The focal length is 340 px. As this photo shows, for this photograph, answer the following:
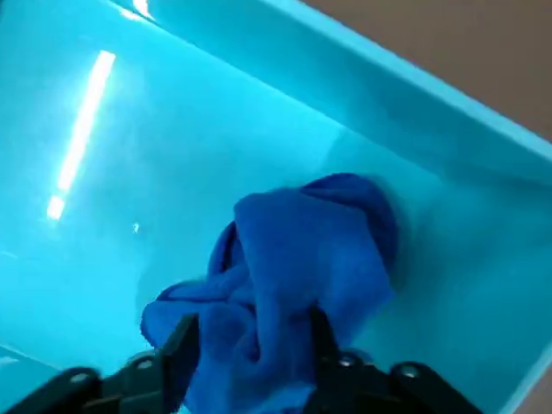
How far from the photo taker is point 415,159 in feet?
0.62

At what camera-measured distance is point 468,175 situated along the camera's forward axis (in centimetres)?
16.6

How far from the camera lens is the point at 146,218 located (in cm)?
20.5

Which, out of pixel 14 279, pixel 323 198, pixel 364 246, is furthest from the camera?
pixel 14 279

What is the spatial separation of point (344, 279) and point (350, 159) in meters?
0.07

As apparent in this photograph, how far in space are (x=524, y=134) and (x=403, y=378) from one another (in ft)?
0.25

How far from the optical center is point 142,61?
0.613 ft

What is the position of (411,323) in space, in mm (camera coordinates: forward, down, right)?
(179, 61, 71)

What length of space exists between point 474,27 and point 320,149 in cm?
10.8

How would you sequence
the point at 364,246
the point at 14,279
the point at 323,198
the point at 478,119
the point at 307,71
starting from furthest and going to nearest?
the point at 14,279 → the point at 323,198 → the point at 364,246 → the point at 307,71 → the point at 478,119

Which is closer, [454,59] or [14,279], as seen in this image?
[454,59]

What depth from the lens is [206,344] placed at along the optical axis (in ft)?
0.50

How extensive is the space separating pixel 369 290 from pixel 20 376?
219mm

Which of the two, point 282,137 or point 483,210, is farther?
point 282,137

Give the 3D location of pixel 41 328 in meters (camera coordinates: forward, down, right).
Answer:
(0.218, 0.078, -0.150)

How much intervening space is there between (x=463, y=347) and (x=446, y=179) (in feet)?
0.30

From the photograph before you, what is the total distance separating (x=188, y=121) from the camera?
0.635 feet

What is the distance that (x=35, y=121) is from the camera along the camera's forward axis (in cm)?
19.3

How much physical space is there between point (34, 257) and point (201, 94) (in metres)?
0.14

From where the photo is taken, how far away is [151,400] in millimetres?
83

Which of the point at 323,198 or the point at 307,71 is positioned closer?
the point at 307,71

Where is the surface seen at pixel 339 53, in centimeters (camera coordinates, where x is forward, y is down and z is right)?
(10.0, -4.5, 1.9)

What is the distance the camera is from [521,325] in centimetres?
12.3
